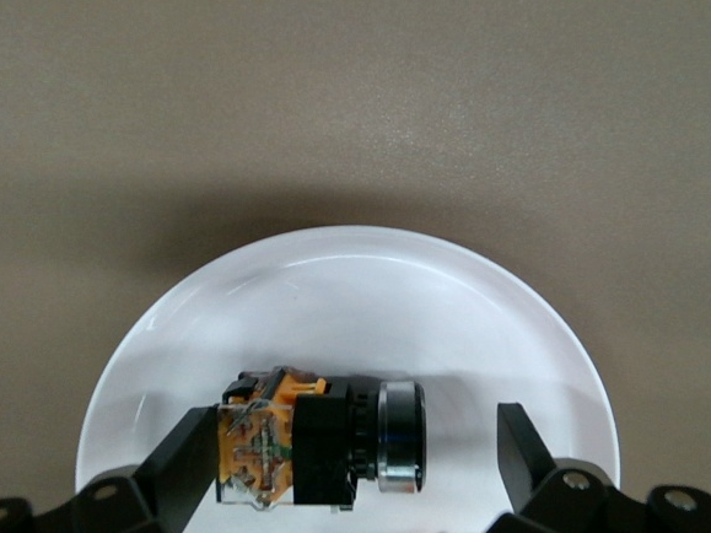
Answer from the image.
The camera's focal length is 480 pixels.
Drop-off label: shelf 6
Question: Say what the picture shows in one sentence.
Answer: The picture shows a black, orange and silver switch-like component lying on a white plate between two black gripper fingers.

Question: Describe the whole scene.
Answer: A round white plate sits on a plain brownish surface, with part of it cut off by the bottom of the picture. On it lies a device with an orange and clear section, a black middle and a silver ring near one end. Two black gripper fingers reach in from the lower left and lower right.

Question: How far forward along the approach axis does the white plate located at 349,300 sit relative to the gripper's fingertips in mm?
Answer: 8mm.

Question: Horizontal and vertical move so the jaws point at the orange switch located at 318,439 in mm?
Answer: 12mm to the left, 2mm down.

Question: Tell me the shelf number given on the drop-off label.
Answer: The drop-off label gives shelf 6.

